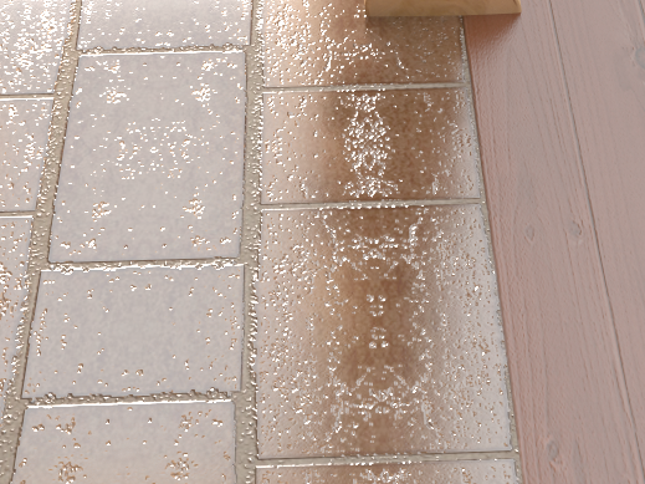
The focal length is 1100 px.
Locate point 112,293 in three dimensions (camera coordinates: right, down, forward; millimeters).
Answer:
(-365, 89, 1929)

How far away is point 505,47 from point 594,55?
0.60ft

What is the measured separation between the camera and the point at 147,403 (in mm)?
1791

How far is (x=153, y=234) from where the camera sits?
2.00m

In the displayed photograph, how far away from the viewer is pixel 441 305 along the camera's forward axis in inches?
74.5

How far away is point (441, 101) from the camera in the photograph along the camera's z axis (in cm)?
219

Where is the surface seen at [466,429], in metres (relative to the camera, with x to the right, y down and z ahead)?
(0.23, 0.30, 1.75)

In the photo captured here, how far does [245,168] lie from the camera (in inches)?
82.5

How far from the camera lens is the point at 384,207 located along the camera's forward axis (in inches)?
79.9

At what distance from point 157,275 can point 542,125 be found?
80 cm

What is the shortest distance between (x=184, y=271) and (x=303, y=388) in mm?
322

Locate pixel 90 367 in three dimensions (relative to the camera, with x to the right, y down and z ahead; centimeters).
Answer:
(-39, 21, 184)

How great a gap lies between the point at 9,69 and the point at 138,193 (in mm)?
443

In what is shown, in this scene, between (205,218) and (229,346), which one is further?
(205,218)

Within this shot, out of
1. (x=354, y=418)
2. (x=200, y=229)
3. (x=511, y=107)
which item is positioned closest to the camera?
(x=354, y=418)

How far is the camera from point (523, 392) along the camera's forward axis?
1783 mm

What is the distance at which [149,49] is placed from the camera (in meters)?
2.30

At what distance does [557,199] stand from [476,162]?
170 millimetres

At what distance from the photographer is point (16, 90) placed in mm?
2237

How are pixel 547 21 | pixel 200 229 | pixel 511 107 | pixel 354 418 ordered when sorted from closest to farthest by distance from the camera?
pixel 354 418, pixel 200 229, pixel 511 107, pixel 547 21

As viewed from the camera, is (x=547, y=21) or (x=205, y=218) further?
(x=547, y=21)

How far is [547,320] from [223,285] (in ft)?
1.85
